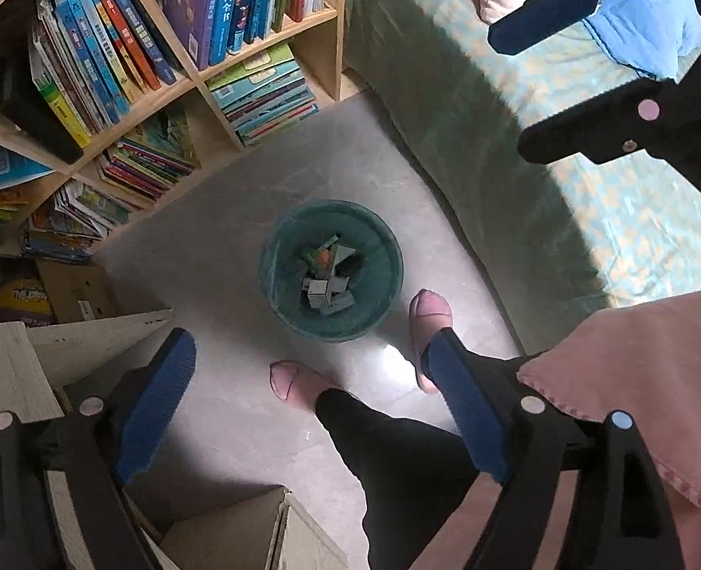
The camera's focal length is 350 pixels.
Q1. What distance is the point at (x=364, y=396) from the camera at in cm? Leave out the unit.
A1. 88.1

Q2. Guess how far the floor near (x=356, y=149) is from the lens. Answer in cm. Leave out the unit.
A2. 88.4

Q3. Find the distance between the point at (x=189, y=520) and the point at (x=249, y=460). Answer in cm. Leave out the unit.
A3. 30.9

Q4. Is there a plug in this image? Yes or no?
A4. no

